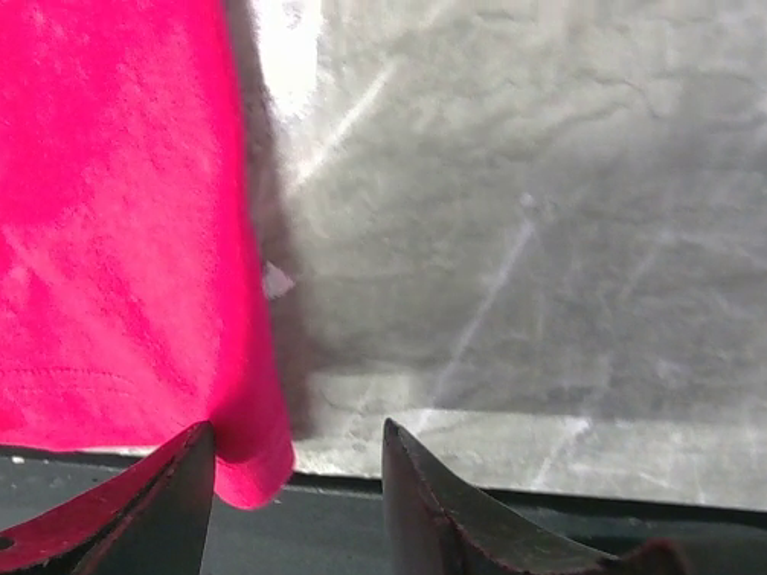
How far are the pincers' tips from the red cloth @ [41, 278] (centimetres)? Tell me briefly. Close to 7.7 centimetres.
